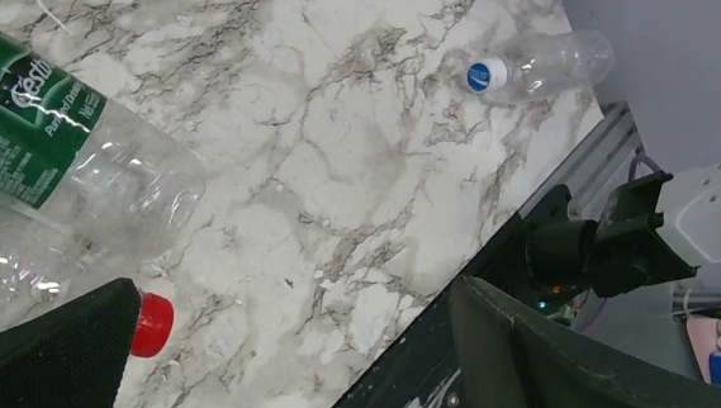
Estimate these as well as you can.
- depth to the point at (668, 365) (inches): 30.0
- the point at (550, 70) distance from viewpoint (inches): 21.4
- the point at (421, 19) range from camera (inches): 19.8
- closer to viewer the point at (39, 363) vs the point at (441, 175): point at (39, 363)
